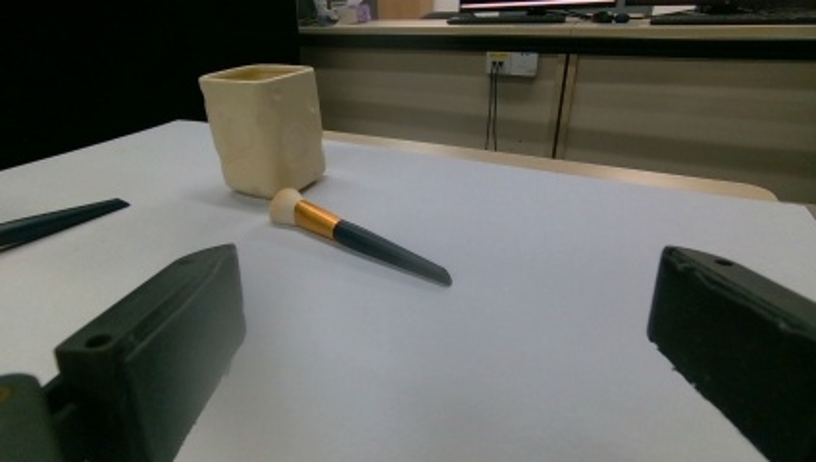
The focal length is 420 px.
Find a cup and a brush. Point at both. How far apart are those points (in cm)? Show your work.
Cup: at (262, 104), depth: about 34.1 cm
Brush: at (293, 212), depth: about 33.5 cm
Difference in the image plane: about 9.2 cm
Depth difference = 34.1 - 33.5 = 0.6 cm
Straight-line distance = sqrt(difference in the image plane^2 + depth difference^2) = sqrt(9.2^2 + 0.6^2) = 9.2 cm
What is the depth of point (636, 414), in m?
0.182
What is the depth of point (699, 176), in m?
1.331
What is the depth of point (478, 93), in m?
1.501
